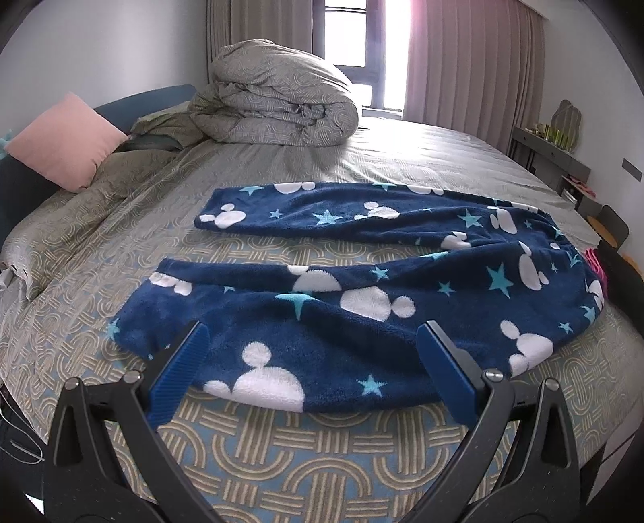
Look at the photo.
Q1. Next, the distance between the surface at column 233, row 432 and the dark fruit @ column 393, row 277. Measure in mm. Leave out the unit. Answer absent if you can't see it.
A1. absent

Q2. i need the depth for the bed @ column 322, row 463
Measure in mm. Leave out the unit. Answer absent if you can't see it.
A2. 146

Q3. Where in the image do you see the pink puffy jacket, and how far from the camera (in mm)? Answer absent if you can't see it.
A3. absent

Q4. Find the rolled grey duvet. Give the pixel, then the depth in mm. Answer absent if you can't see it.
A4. column 278, row 105, 758 mm

